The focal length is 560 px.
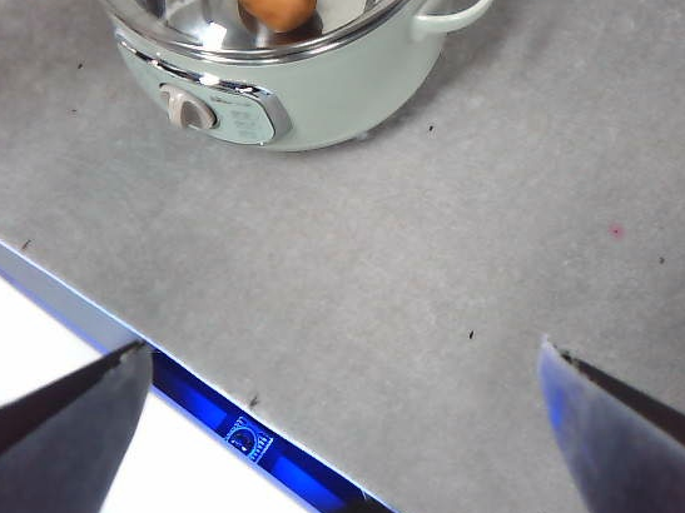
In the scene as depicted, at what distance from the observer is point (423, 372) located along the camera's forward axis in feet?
1.33

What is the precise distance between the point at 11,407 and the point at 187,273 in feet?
1.14

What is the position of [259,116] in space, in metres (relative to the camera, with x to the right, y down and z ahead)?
(-0.053, -0.090, 0.363)

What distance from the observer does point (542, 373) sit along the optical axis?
5.38 inches

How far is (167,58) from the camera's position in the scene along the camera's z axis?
1.100 feet

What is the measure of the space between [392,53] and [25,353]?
0.35 metres

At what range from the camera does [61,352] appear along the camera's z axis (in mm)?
433

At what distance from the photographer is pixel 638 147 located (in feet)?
1.42

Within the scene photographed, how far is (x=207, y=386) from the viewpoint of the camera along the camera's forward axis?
41.8 centimetres

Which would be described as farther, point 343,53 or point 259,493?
point 259,493

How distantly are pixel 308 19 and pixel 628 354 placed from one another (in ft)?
1.09

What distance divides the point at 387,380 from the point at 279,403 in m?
0.08

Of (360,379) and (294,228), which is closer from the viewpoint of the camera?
(360,379)

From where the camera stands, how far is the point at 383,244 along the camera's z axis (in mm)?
430

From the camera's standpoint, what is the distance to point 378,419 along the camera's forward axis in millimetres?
398

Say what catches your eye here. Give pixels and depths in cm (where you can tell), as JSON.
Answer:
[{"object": "blue strip", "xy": [236, 429]}, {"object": "pot", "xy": [347, 88], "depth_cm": 35.9}]

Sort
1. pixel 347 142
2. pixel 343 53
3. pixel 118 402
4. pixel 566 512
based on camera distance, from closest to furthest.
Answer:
1. pixel 118 402
2. pixel 343 53
3. pixel 566 512
4. pixel 347 142

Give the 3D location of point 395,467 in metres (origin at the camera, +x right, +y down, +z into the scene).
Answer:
(0.036, 0.145, 0.390)
